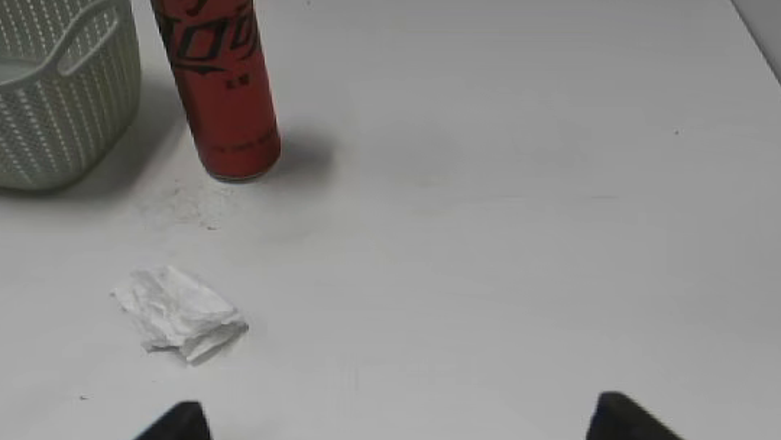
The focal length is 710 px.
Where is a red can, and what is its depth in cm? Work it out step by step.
Location: (220, 81)
Opposite edges: (177, 87), (266, 71)
Apparent size = √((266 − 177)² + (87 − 71)²) = 90 px
Real size ≈ 5.2 cm
Distance from the camera = focal length × real size / apparent size = 710 × 5.2 / 90 = 41.0 cm
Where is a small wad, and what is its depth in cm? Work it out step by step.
Location: (178, 313)
Opposite edges: (141, 336), (210, 288)
Apparent size = √((210 − 141)² + (336 − 288)²) = 84 px
Real size ≈ 4.4 cm
Distance from the camera = focal length × real size / apparent size = 710 × 4.4 / 84 = 37.2 cm
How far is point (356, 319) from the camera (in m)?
0.387
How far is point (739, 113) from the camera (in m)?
0.485
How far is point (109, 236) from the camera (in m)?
0.430
